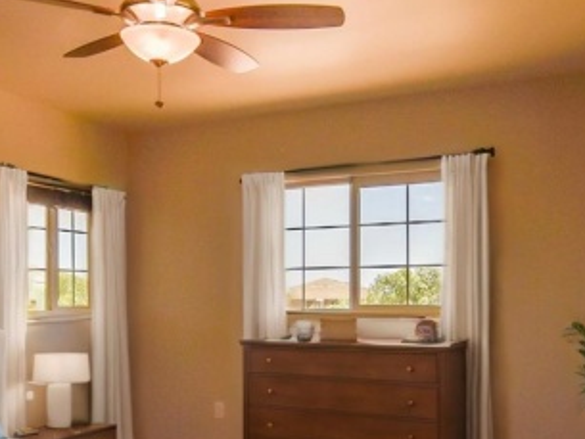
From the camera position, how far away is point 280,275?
5.25 metres

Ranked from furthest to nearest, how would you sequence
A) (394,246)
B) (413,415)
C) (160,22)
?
1. (394,246)
2. (413,415)
3. (160,22)

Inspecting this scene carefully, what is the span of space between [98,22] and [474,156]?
2.56 m

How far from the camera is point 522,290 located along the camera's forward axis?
478 cm

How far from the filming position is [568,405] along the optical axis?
4.60 meters

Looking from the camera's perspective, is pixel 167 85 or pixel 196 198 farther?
pixel 196 198

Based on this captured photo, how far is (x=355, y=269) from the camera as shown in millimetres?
5240

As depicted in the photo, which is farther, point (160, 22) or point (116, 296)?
point (116, 296)

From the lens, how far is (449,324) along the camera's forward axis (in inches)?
189

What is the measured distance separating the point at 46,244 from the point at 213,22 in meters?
2.84

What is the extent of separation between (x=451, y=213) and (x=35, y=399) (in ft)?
10.2

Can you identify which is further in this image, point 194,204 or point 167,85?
point 194,204

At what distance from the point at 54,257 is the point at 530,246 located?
129 inches

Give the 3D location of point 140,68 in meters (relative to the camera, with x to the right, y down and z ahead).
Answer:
(-0.93, -0.89, 4.28)

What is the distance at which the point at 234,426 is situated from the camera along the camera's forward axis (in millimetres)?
5384

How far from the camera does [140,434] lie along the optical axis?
5.66 meters

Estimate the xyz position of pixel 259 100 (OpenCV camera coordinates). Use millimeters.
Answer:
(-261, -812, 5117)

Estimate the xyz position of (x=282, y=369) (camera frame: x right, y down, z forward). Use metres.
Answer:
(-0.08, 1.03, 4.70)

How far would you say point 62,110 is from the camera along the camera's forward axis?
5.15 meters

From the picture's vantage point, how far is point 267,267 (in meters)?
5.25

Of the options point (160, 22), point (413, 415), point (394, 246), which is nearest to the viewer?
point (160, 22)

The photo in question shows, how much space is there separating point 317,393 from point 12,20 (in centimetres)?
286

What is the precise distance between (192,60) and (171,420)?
2952 mm
